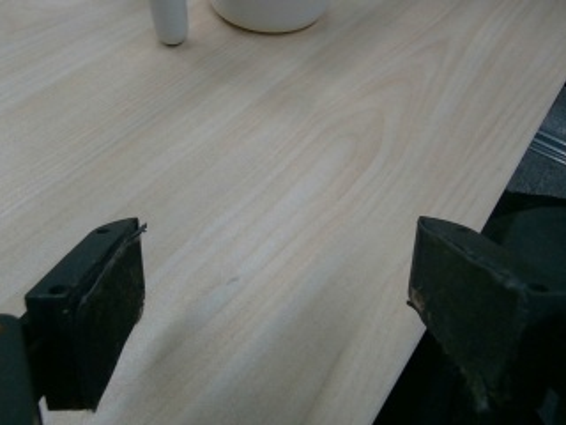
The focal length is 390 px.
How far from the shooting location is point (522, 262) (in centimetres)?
7.6

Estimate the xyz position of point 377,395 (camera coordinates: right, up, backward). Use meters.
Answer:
(0.028, -0.054, -0.116)

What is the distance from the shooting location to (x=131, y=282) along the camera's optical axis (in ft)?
0.284

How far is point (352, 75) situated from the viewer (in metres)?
0.201

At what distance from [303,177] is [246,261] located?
0.045 m

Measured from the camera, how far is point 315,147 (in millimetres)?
170

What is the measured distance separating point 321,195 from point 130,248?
8.8 centimetres

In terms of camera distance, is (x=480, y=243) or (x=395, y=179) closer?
(x=480, y=243)

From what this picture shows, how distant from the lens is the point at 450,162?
0.571ft

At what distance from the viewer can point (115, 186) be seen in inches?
5.75

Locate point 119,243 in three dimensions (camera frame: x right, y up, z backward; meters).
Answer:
(-0.036, -0.007, -0.081)

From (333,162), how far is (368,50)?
0.087 m

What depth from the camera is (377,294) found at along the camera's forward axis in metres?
0.135

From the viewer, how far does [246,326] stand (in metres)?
0.123

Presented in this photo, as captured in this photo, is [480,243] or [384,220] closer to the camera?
[480,243]

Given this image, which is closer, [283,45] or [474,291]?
[474,291]

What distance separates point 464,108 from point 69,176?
184 mm
